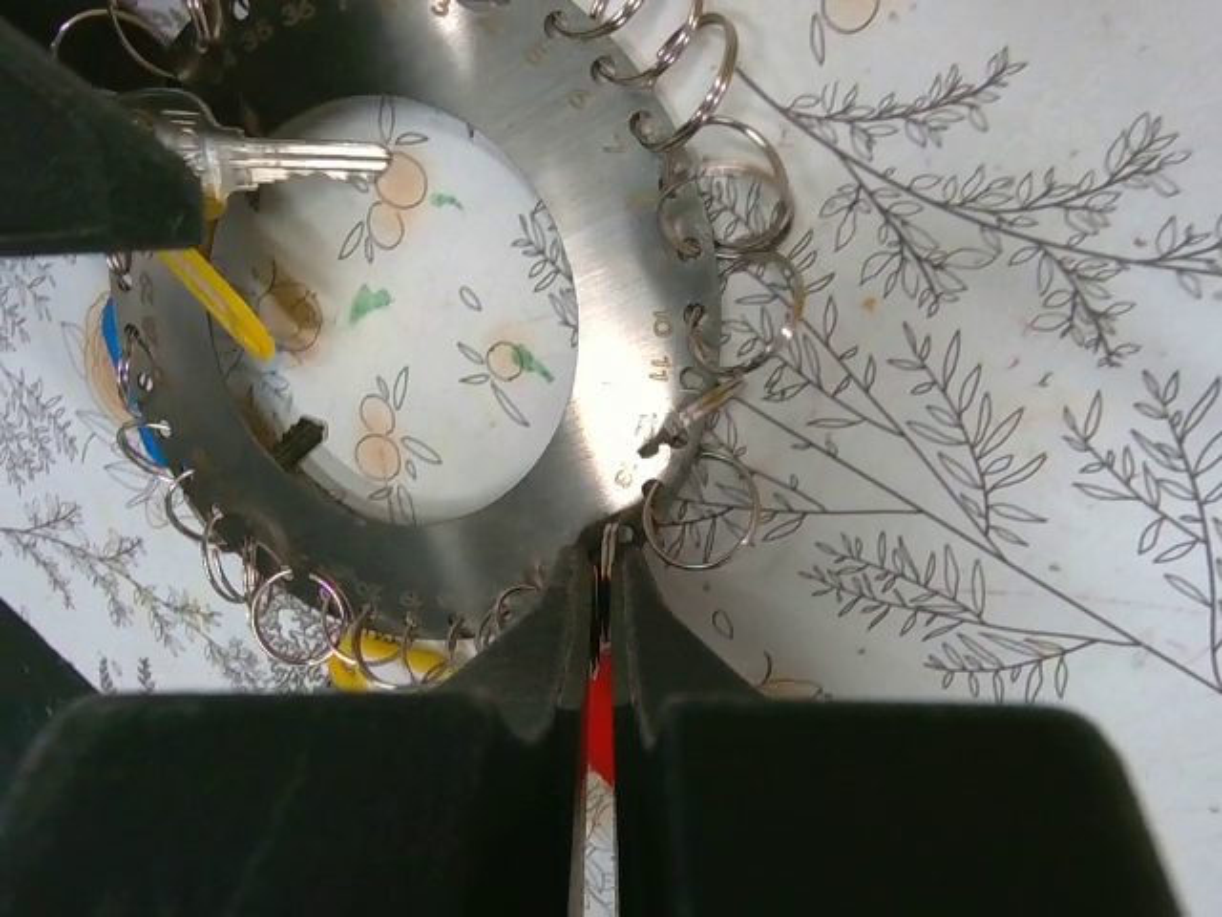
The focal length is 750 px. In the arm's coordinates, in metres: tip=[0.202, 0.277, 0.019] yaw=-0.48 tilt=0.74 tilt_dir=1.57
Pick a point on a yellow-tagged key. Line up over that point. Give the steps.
Yellow-tagged key: pixel (201, 277)
Spot straight below the gripper: (617, 552)
Offset right in the image ≈ -0.085 m
Offset up in the image ≈ 0.056 m
Image right, in the arm's axes = (cos(yaw), sin(yaw)) = (cos(-0.48), sin(-0.48)) = (0.887, -0.462)
Image up, in the arm's axes = (-sin(yaw), cos(yaw)) = (0.462, 0.887)
Move = offset right * image right + offset up * image up = -0.085 * (0.887, -0.462) + 0.056 * (0.462, 0.887) = (-0.050, 0.089) m
Target = tip + move = (0.202, 0.277) + (-0.050, 0.089) = (0.152, 0.366) m
Length of the move = sqrt((-0.050)^2 + 0.089^2) = 0.102 m
Already lined up (within 0.02 m)? 0.102 >= 0.02, so no
